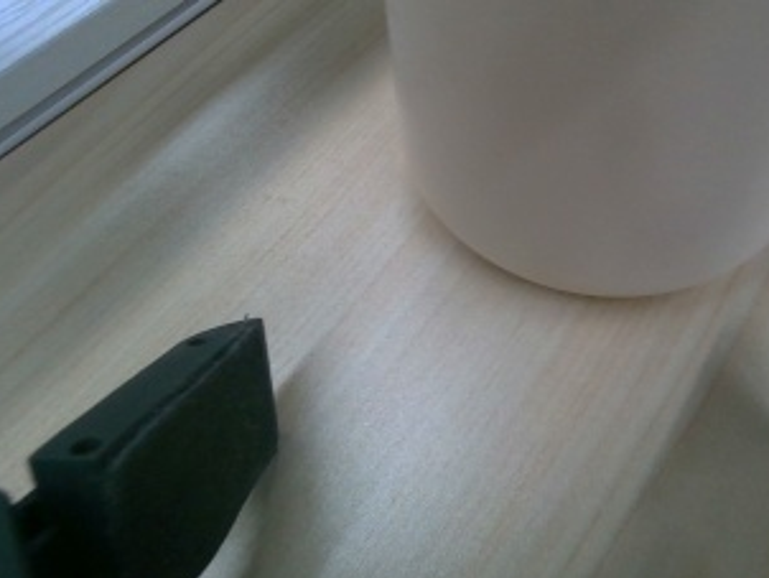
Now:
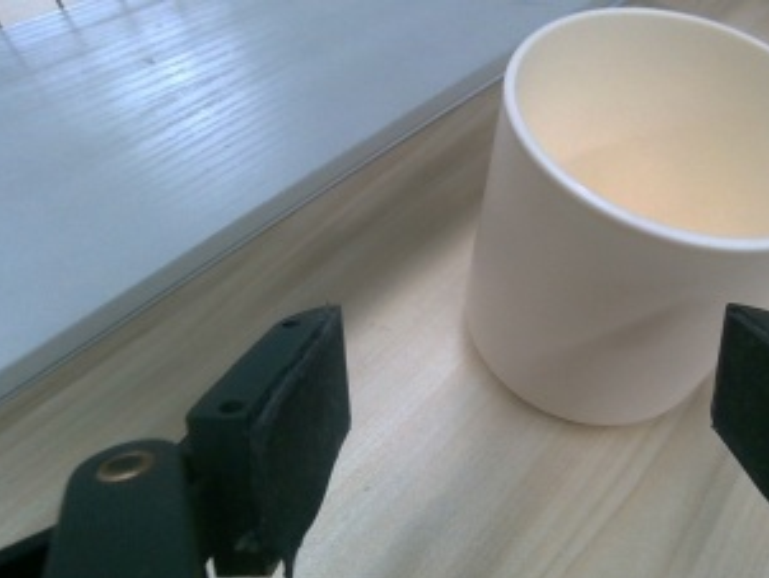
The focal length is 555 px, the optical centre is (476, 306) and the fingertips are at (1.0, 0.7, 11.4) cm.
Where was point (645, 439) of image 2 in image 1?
[716, 310]
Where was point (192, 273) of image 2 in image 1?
out of view
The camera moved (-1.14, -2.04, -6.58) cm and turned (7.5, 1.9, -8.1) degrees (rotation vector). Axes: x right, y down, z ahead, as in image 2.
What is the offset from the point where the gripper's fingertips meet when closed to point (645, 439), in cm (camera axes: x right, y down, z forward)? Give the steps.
Same point in image 1: (716, 310)
Lens distortion: small
With the camera's turn undone = (716, 310) rotated by (-7.5, -1.9, 8.1) degrees = (689, 415)
Shift in x = 689 - 645 = 44 px
Pixels from centre = 689 - 476 = 213 px
Depth = (focal length × move right - pixels from centre × move ahead) / shift = (555 × (-1.14) - 213 × (-6.58)) / 44 = (-632.7 - (-1401.54)) / 44 = 768.84 / 44 = 17.5 cm
Right of the camera = (x - centre x) × depth / focal length = (645 - 476) × 17.5 / 555 = 5.3 cm
Down from the camera = (y - centre y) × depth / focal length = (439 - 306) × 17.5 / 555 = 4.2 cm
Offset = (right, down, depth) - fingertips = (5.3, 4.2, 17.5) - (1.0, 0.7, 11.4) = (4.3, 3.5, 6.1) cm
Between the fingers? no
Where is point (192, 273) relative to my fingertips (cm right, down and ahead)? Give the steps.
Same point in image 1: out of view, so can't triangulate
Depth ≈ 18.5 cm
Right of the camera = (x - centre x) × depth / focal length = (192 - 476) × 18.5 / 555 = -9.5 cm
Down from the camera = (y - centre y) × depth / focal length = (273 - 306) × 18.5 / 555 = -1.1 cm
Offset = (right, down, depth) - fingertips = (-9.5, -1.1, 18.5) - (1.0, 0.7, 11.4) = (-10.5, -1.8, 7.1) cm
Between the fingers? no
